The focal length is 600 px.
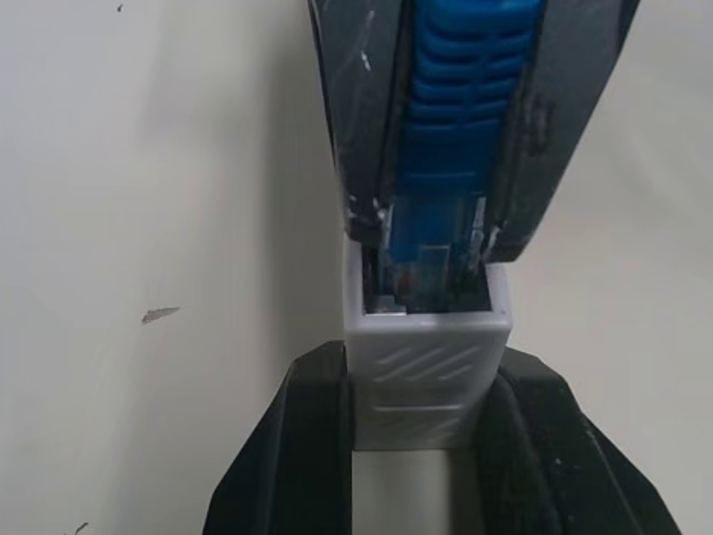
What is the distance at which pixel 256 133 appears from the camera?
143 mm

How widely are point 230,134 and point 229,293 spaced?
47 mm

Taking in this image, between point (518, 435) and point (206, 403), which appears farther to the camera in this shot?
point (206, 403)

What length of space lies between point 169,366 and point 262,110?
7.2 cm

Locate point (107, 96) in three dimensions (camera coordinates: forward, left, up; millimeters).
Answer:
(153, 62, 43)

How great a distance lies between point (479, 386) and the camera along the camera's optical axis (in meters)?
0.079

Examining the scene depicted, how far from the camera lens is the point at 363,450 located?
0.304ft

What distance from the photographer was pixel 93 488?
9.0 cm

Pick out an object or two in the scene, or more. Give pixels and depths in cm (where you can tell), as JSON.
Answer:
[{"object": "white coupler", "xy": [425, 355], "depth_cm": 7.4}, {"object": "blue cable", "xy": [460, 119]}]

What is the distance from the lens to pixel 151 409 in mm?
98

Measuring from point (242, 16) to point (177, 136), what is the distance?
0.175 ft

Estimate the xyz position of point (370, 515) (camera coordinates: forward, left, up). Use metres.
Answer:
(0.085, -0.002, -0.036)

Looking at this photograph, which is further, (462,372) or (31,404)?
(31,404)

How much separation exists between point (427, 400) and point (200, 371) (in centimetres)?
4.2

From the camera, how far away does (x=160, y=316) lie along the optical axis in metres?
0.109

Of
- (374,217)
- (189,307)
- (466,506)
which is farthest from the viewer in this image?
(189,307)

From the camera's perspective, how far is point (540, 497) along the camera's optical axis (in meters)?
0.061

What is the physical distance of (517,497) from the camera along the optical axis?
0.068 m
